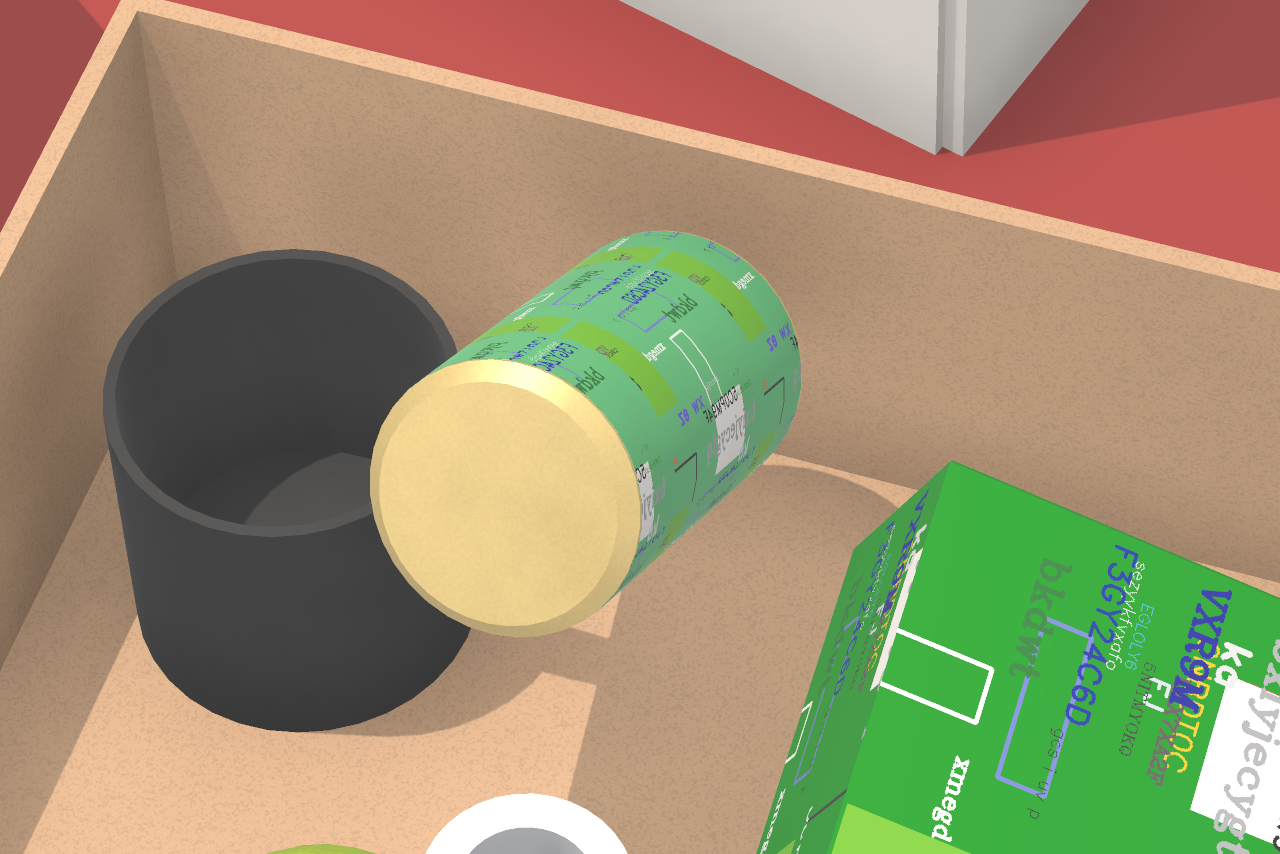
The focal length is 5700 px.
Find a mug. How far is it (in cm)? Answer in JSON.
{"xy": [273, 443], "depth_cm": 146.7}
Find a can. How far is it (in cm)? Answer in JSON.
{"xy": [585, 433], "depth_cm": 127.7}
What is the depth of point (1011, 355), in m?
1.41
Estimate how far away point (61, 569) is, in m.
1.46
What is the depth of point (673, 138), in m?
1.38
